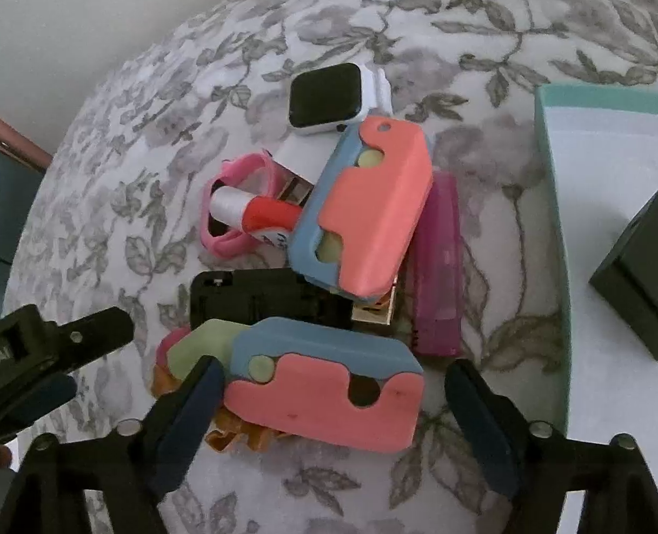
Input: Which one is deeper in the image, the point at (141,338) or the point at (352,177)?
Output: point at (141,338)
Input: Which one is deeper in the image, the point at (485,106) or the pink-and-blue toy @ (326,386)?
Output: point at (485,106)
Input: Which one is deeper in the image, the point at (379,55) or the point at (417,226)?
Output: point at (379,55)
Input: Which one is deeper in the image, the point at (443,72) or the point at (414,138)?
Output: point at (443,72)
